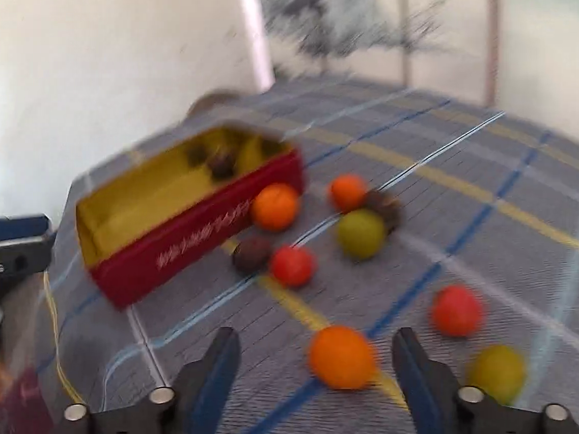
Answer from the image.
1. Spin the picture a full turn in its own plane. Which side of the orange fruit near [342, 355] is the dark fruit near [251, 254] on then, left or right?
left
2. In standard image pixel coordinates, would the check x(the orange fruit near [342, 355]) < x(the dark fruit near [251, 254]) pass?
no
